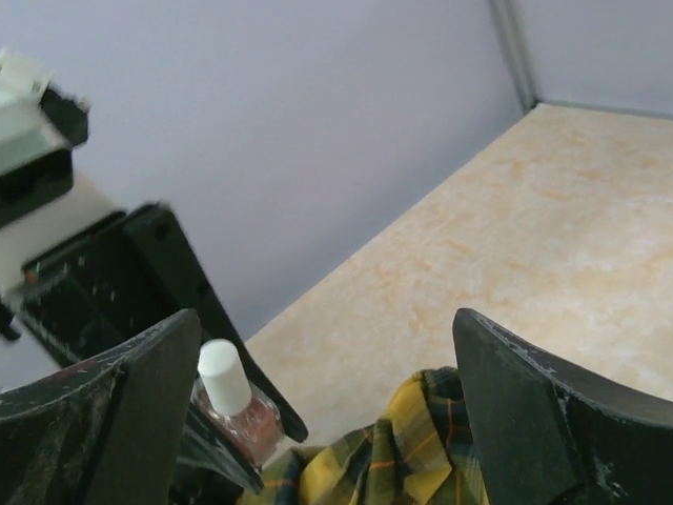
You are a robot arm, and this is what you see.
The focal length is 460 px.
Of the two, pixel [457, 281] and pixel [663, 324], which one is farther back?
Pixel [457, 281] is deeper.
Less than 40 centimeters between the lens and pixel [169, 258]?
yep
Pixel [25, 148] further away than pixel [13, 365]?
nope
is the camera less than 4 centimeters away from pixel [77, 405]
nope
